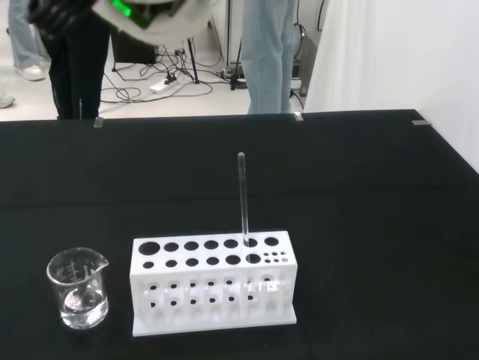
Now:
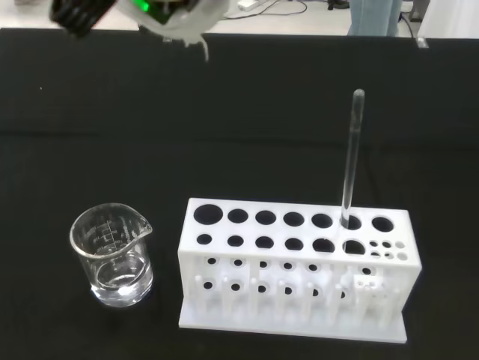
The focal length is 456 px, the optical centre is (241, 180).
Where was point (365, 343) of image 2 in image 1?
[269, 328]
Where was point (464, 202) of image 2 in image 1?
[332, 227]
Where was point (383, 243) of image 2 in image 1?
[272, 253]
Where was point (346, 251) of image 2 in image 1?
[249, 261]
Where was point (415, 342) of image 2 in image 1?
[301, 321]
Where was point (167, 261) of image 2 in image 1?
[118, 292]
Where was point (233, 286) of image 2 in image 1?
[172, 303]
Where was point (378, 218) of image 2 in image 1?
[268, 238]
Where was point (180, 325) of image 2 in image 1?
[134, 335]
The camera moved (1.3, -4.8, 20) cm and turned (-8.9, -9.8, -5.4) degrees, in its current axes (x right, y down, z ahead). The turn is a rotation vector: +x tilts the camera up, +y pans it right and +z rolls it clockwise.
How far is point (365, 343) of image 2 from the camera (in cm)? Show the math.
Same point in image 1: (269, 328)
Lens distortion: small
Without the rotation = (269, 328) rotated by (8.9, 9.8, 5.4) degrees = (336, 261)
Shift in y = 261 - 343 = -82 px
Pixels from centre = 261 - 180 = 81 px
Depth = (focal length * move down - pixels from centre * move ahead) / shift = (456 * (-4.8) - 81 * 20) / (-82) = (-2188.8 - 1620) / (-82) = -3808.8 / (-82) = 46.4 cm
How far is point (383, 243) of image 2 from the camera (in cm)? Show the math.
Same point in image 1: (272, 253)
Lens distortion: small
Without the rotation = (272, 253) rotated by (8.9, 9.8, 5.4) degrees = (347, 189)
Shift in y = 189 - 243 = -54 px
Pixels from centre = 189 - 180 = 9 px
Depth = (focal length * move down - pixels from centre * move ahead) / shift = (456 * (-4.8) - 9 * 20) / (-54) = (-2188.8 - 180) / (-54) = -2368.8 / (-54) = 43.9 cm
